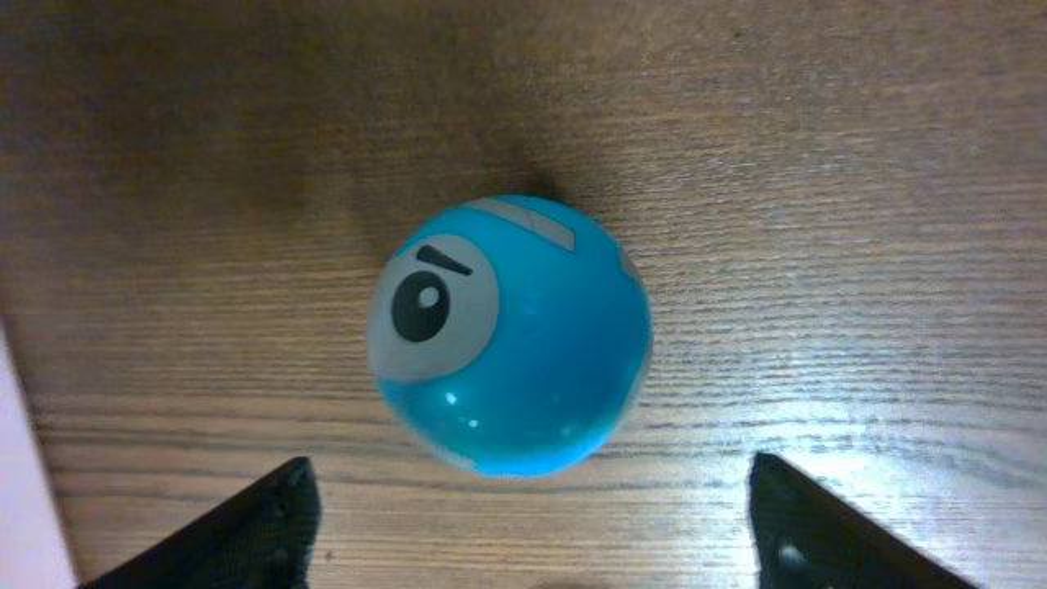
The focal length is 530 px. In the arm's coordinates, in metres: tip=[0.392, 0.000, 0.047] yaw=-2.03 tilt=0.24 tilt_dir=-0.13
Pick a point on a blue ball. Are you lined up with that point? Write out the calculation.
Blue ball: pixel (511, 316)
Where the gripper would land: (518, 480)
Error right in the image ≈ -0.001 m
Error up in the image ≈ 0.032 m
Image right, in the arm's axes = (cos(yaw), sin(yaw)) = (cos(-2.03), sin(-2.03)) = (-0.443, -0.896)
Image up, in the arm's axes = (-sin(yaw), cos(yaw)) = (0.896, -0.443)
Move = error right × image right + error up × image up = -0.001 × (-0.443, -0.896) + 0.032 × (0.896, -0.443) = (0.029, -0.013) m
New position = tip + move = (0.392, 0.000) + (0.029, -0.013) = (0.421, -0.013) m
Distance to move = √(0.029² + (-0.013)²) = 0.032 m
Lined up (within 0.02 m)? 0.032 ≥ 0.02, so no
